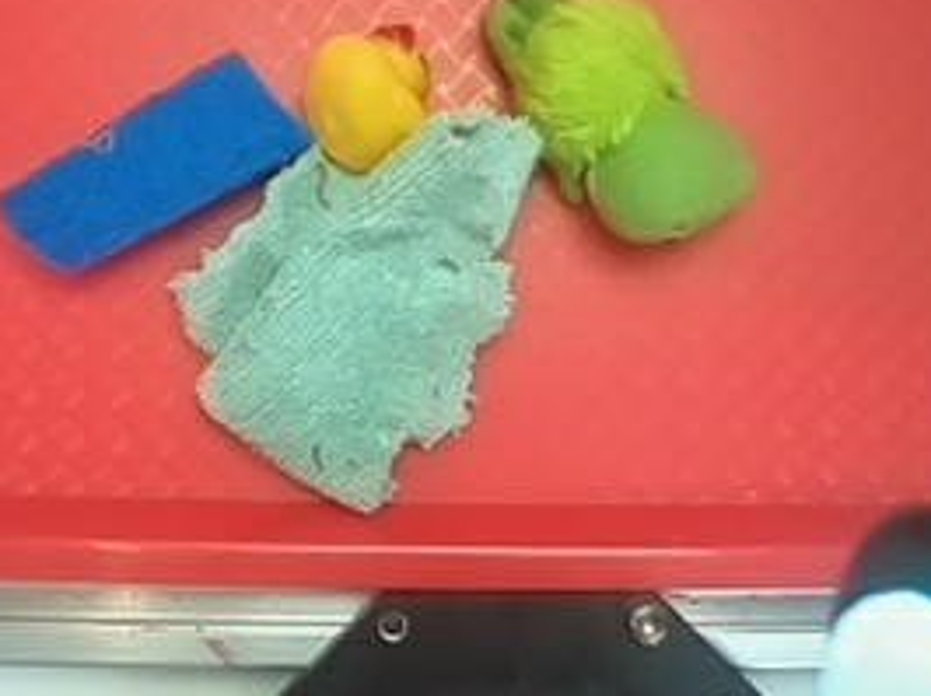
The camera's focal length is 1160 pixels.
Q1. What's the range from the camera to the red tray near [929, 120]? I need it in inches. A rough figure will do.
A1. 12 in, roughly.

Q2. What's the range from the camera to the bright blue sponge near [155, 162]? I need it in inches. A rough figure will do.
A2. 10 in, roughly.

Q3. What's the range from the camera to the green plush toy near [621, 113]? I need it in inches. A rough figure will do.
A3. 10 in, roughly.

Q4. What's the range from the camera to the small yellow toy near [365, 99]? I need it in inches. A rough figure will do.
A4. 10 in, roughly.

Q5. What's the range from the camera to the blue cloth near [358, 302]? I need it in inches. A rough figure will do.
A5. 10 in, roughly.

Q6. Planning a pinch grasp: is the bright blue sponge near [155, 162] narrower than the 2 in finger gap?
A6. Yes.

